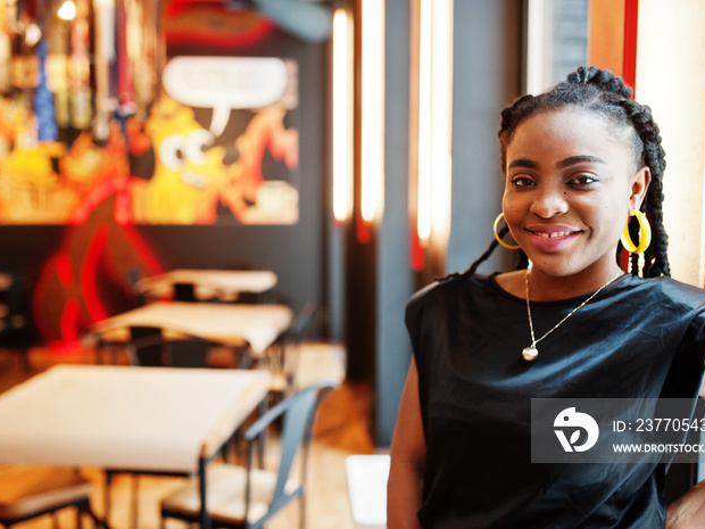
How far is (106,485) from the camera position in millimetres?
2278

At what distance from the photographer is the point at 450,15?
2.25 m

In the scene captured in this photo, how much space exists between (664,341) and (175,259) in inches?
219

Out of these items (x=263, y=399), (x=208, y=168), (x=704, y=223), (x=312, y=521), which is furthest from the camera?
(x=208, y=168)

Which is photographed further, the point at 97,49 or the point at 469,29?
the point at 97,49

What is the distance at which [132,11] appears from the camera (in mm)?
4630

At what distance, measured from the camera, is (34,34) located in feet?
14.5

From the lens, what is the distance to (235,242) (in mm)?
5982

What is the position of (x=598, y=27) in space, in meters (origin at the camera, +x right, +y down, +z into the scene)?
(0.54, -0.52, 1.35)

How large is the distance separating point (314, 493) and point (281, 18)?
4515mm

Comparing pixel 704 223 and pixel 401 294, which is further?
pixel 401 294

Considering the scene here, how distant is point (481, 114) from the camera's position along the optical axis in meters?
2.25

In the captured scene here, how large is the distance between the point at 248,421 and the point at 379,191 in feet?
5.17

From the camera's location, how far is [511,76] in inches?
87.9

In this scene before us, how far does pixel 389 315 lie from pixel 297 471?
93cm

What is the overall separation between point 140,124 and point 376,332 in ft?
11.9

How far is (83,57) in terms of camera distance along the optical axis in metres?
4.61

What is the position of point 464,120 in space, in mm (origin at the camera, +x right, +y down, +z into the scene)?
(407, -525, 2249)

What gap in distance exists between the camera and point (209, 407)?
6.08ft

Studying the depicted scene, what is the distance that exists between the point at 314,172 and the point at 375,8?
8.52ft

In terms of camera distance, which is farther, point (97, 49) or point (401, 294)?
point (97, 49)

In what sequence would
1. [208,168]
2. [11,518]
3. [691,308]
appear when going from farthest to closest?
[208,168], [11,518], [691,308]

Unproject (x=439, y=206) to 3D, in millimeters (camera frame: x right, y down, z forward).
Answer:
(363, -242, 2579)
